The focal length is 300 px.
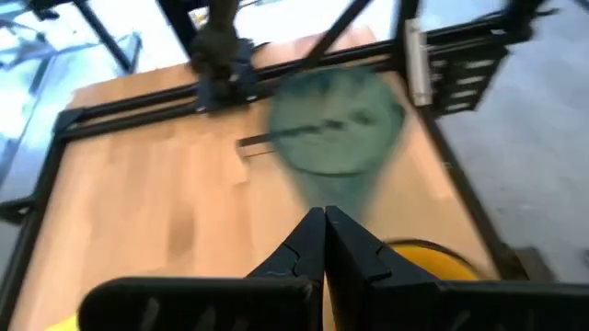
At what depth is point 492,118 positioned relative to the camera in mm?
1448

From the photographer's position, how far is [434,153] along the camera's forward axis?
50.8 centimetres

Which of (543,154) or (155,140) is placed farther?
(543,154)

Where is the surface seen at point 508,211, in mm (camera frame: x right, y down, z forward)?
(861, 176, 1200)

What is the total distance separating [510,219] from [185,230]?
125.1 centimetres

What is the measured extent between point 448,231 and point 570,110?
1.496 meters

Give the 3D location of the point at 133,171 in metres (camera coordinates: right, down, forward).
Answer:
(-0.319, 0.007, 0.580)

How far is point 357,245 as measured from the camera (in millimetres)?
73

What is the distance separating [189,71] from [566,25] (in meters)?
2.147

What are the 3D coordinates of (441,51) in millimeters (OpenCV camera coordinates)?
(287, -230, 587)

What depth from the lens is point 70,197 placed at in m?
0.568

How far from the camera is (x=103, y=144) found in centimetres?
63.0

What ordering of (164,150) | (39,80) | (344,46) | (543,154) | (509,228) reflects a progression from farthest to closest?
(39,80) > (543,154) > (509,228) > (344,46) > (164,150)

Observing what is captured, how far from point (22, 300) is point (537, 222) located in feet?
5.073

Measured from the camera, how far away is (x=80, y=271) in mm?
485

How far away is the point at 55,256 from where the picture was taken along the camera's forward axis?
50.6 centimetres

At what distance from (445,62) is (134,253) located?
686 millimetres

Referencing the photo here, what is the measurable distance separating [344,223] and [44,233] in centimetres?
65.5

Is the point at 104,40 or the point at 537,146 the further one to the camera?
the point at 104,40

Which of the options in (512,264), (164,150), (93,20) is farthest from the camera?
(93,20)

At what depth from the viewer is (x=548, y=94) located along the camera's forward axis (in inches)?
57.93

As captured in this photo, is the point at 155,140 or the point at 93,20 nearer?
the point at 155,140

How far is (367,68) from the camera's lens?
617 mm
